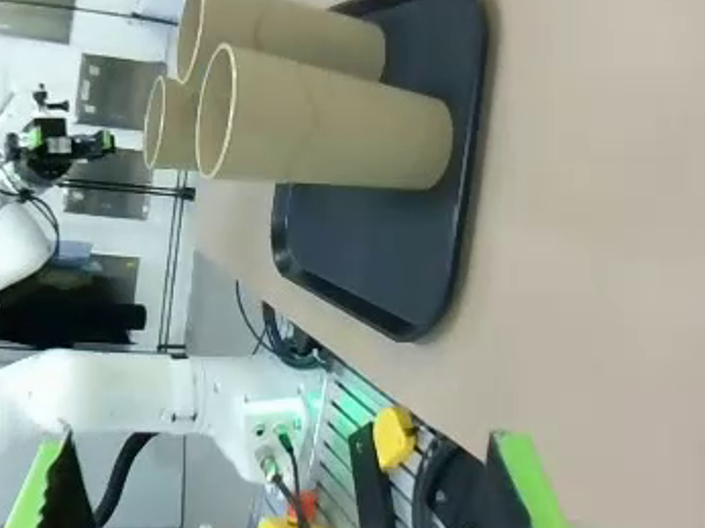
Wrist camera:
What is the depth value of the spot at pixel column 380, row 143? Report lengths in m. Roughly 0.464 metres
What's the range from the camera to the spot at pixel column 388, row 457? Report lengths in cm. Roughly 78.9 centimetres
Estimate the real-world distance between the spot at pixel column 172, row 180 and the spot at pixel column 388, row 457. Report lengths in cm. Roughly 368.9 centimetres
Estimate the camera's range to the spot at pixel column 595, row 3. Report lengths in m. Roughly 0.371 metres
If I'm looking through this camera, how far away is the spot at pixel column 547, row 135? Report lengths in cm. Roughly 40.7 centimetres
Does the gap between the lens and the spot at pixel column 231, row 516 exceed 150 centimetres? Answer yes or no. Yes
